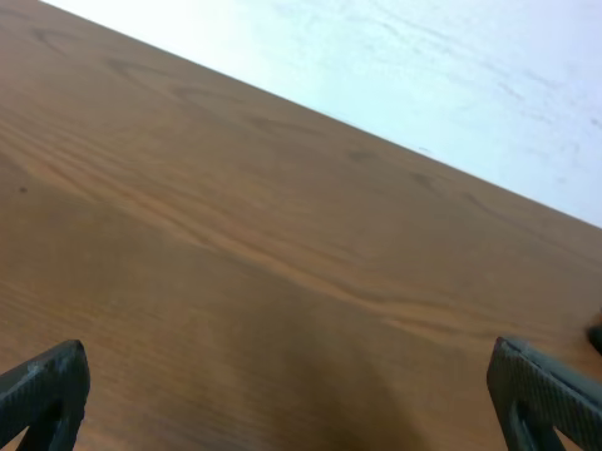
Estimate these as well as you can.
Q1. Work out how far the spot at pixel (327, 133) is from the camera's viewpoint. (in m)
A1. 0.562

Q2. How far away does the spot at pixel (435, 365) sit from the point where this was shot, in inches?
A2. 12.5

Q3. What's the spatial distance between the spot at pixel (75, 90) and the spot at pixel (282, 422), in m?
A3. 0.408

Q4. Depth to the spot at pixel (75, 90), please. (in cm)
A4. 43.8

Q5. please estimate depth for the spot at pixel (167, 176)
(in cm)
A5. 38.1

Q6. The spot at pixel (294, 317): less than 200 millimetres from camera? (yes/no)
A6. no

